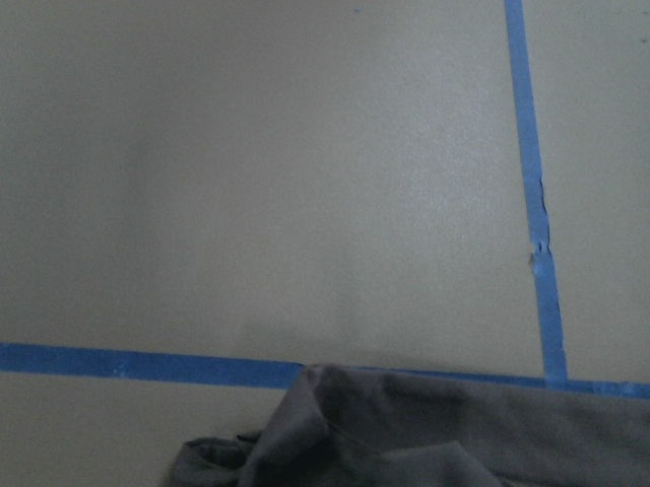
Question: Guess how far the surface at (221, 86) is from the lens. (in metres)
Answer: The surface at (221, 86) has a depth from the camera of 0.216m.

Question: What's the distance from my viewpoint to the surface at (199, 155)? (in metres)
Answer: The range from the camera to the surface at (199, 155) is 0.203m.

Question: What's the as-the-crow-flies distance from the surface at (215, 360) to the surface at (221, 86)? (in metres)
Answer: From the surface at (215, 360) to the surface at (221, 86) it is 0.122m.

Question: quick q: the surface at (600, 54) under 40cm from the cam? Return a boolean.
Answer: True

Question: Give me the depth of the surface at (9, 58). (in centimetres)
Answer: Measured from the camera, the surface at (9, 58) is 20.9cm away.

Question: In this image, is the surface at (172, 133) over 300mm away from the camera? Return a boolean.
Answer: False

